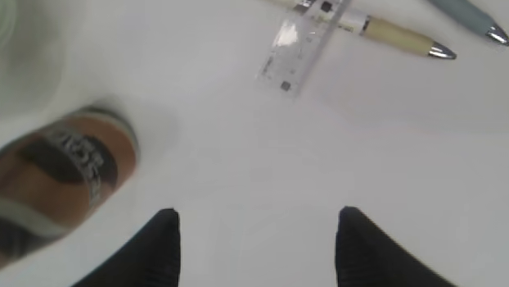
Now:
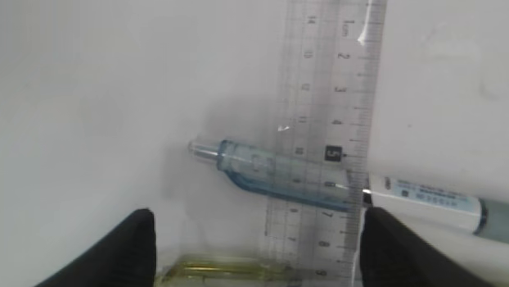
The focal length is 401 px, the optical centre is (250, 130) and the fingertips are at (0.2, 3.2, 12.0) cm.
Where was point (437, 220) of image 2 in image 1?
out of view
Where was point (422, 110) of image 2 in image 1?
out of view
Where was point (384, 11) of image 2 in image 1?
out of view
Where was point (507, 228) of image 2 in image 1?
out of view
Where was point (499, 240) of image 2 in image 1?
[435, 5]
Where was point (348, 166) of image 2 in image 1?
out of view
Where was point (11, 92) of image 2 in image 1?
out of view
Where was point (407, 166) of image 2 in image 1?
out of view
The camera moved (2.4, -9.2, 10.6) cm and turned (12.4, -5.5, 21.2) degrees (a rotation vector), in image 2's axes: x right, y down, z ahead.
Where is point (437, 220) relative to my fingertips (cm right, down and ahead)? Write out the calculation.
Match in image 1: out of view, so can't triangulate
Depth by eye ≈ 12.6 cm
Right of the camera = (x - centre x) * depth / focal length = (437 - 250) * 12.6 / 401 = 5.9 cm
Down from the camera = (y - centre y) * depth / focal length = (220 - 130) * 12.6 / 401 = 2.8 cm
From the fingertips = (right, down, depth) - fingertips = (5.9, 2.8, 12.6) - (0.2, 3.2, 12.0) = (5.7, -0.4, 0.6) cm
If I closed now, would that point be between the fingertips? no
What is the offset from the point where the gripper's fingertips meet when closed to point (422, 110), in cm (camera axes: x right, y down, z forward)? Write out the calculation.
Match in image 1: out of view, so can't triangulate
Depth by eye ≈ 12.7 cm
Right of the camera = (x - centre x) * depth / focal length = (422 - 250) * 12.7 / 401 = 5.4 cm
Down from the camera = (y - centre y) * depth / focal length = (110 - 130) * 12.7 / 401 = -0.6 cm
From the fingertips = (right, down, depth) - fingertips = (5.4, -0.6, 12.7) - (0.2, 3.2, 12.0) = (5.2, -3.8, 0.7) cm
If I closed now, would that point be between the fingertips? no
